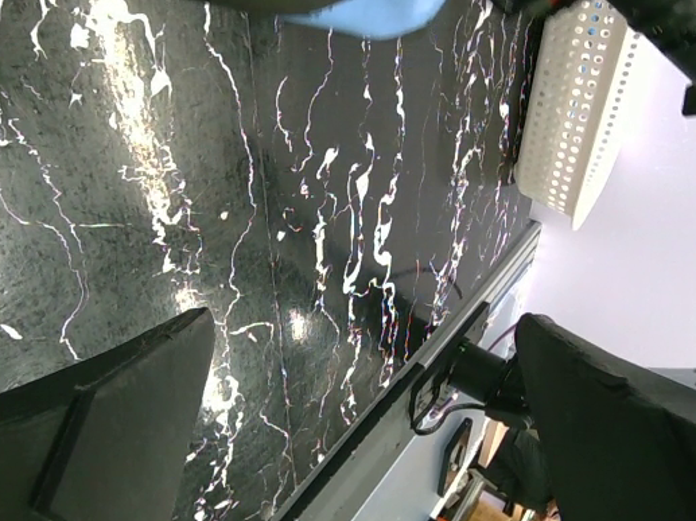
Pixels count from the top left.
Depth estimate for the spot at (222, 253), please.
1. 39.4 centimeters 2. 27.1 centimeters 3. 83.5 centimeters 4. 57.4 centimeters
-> 2
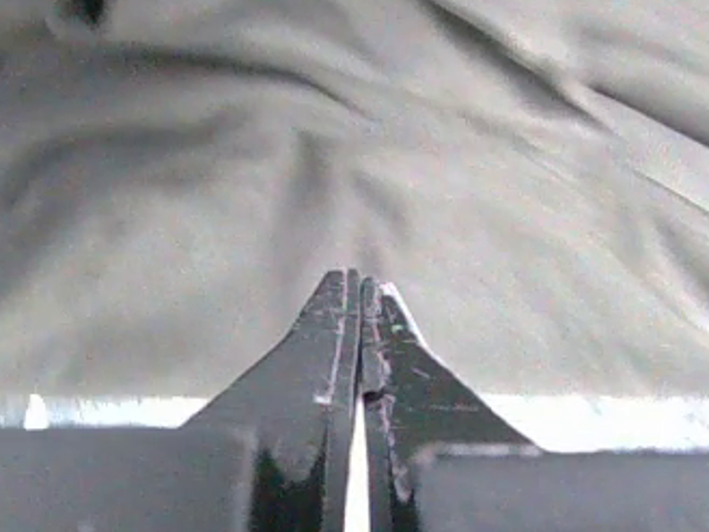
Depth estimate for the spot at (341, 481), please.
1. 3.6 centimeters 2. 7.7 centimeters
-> 2
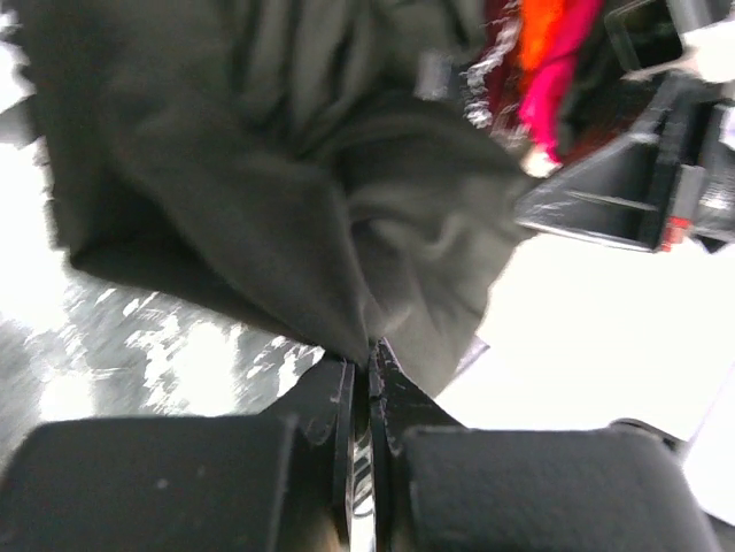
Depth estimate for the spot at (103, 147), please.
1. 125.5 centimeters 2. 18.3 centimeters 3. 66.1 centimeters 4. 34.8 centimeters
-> 2
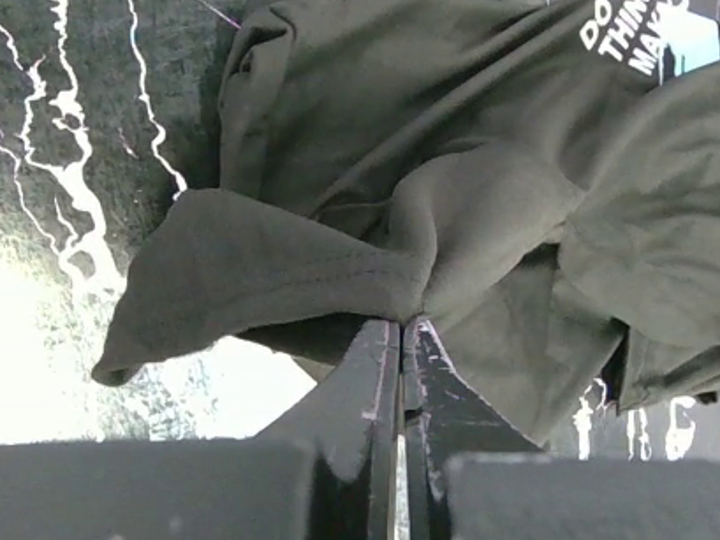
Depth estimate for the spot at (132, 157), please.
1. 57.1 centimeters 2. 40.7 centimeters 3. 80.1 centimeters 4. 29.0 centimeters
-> 4
